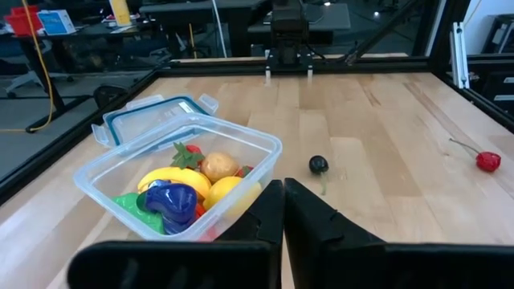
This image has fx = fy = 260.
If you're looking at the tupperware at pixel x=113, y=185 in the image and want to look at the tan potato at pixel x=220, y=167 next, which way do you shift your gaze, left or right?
Right
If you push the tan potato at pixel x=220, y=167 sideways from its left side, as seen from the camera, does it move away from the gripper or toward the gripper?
Toward the gripper
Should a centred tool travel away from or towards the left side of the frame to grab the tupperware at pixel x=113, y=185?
Towards
